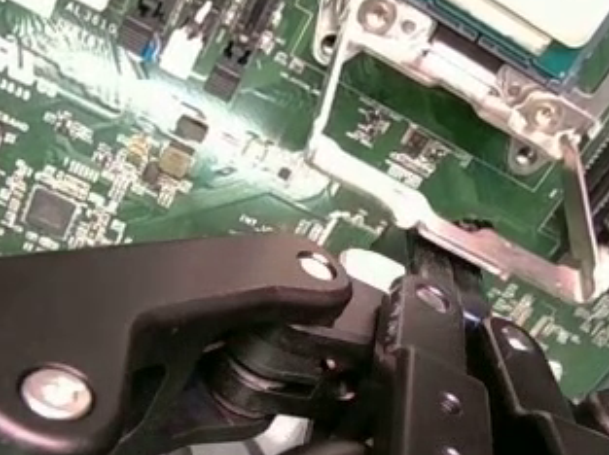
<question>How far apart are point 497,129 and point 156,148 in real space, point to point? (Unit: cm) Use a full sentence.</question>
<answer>The real-world distance between point 497,129 and point 156,148 is approximately 8.6 cm.</answer>
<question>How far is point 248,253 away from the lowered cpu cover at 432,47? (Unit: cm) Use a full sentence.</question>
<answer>From point 248,253 to the lowered cpu cover at 432,47 it is 9.1 cm.</answer>
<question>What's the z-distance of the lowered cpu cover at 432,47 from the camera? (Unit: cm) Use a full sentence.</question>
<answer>The lowered cpu cover at 432,47 lies at roughly 17.9 cm from the camera.</answer>
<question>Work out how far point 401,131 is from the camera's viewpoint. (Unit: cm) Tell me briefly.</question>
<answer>In camera coordinates, point 401,131 has a depth of 19.5 cm.</answer>
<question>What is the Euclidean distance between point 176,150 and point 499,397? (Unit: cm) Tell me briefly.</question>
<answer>Between point 176,150 and point 499,397, the distance is 11.6 cm.</answer>
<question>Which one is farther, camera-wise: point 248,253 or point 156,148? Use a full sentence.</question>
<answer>From the camera's viewpoint, the farther of point 248,253 and point 156,148 is point 156,148.</answer>
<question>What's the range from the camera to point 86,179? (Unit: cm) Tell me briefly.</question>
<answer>The image puts point 86,179 at a depth of 20.5 cm.</answer>
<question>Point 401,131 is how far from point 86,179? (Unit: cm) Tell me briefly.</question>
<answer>The distance from point 86,179 to point 401,131 is 8.2 cm.</answer>
